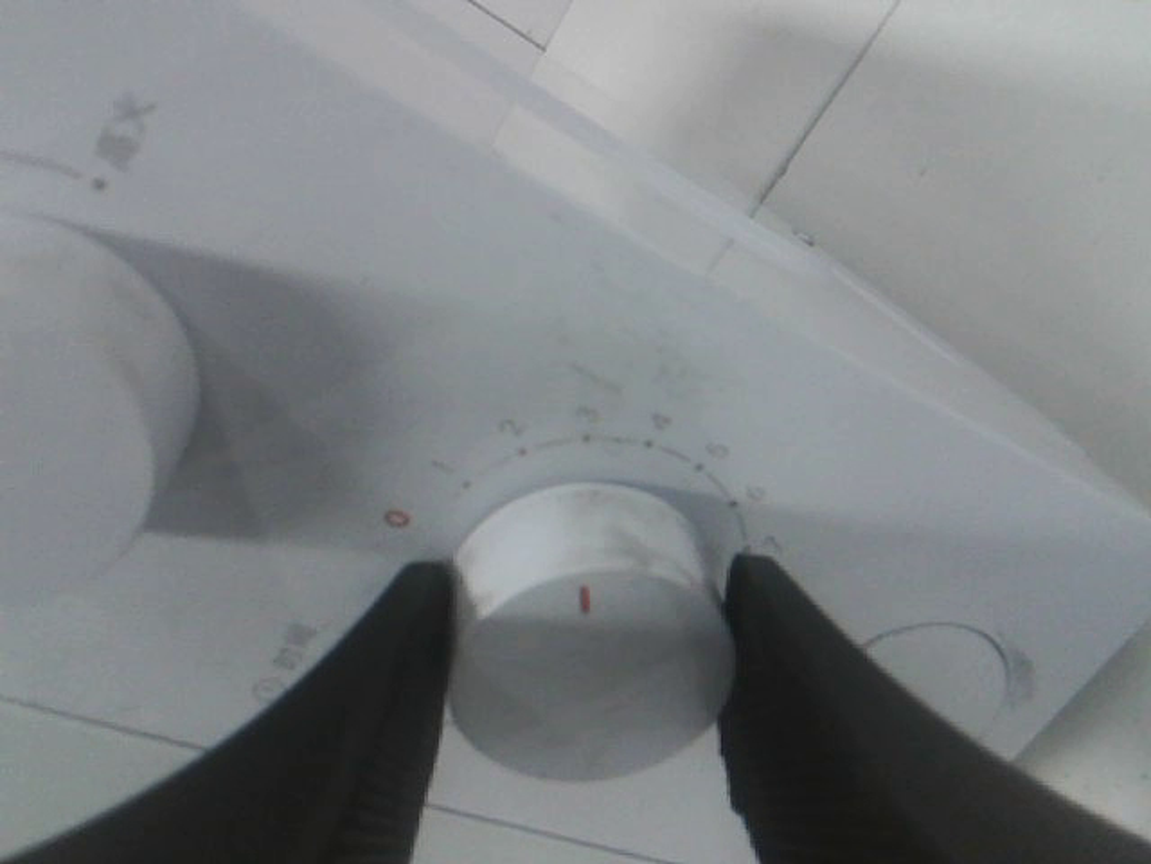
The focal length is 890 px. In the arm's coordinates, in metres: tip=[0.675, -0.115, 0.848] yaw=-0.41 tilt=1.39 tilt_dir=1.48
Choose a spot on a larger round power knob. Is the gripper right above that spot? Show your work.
Larger round power knob: at (98, 369)
Going straight down, the gripper lands at: (576, 631)
Gap right in the image ≈ 0.019 m, after correcting for the viewing angle (in raw pixels, the point is left of the landing spot)
Gap up in the image ≈ -0.004 m
Image right, in the arm's axes = (cos(yaw), sin(yaw)) = (cos(-0.41), sin(-0.41)) = (0.917, -0.399)
Image up, in the arm's axes = (-sin(yaw), cos(yaw)) = (0.399, 0.917)
Move = gap right · image right + gap up · image up = 0.019 · (0.917, -0.399) + (-0.004) · (0.399, 0.917) = (0.016, -0.011) m
Goal = tip + move = (0.675, -0.115) + (0.016, -0.011) = (0.691, -0.126) m
Length of the move = √(0.016² + (-0.011)²) = 0.019 m
Lined up (within 0.02 m)? 0.019 < 0.02, so yes
